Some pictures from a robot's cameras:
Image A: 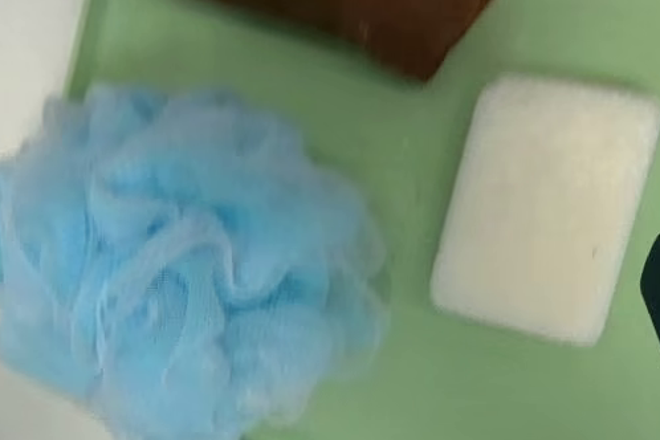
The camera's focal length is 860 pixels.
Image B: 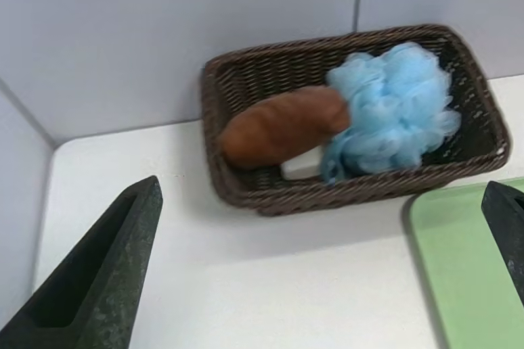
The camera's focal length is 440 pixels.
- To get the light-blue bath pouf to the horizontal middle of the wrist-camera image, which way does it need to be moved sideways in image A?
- Right
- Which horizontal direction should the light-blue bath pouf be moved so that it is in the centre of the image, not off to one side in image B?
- Left
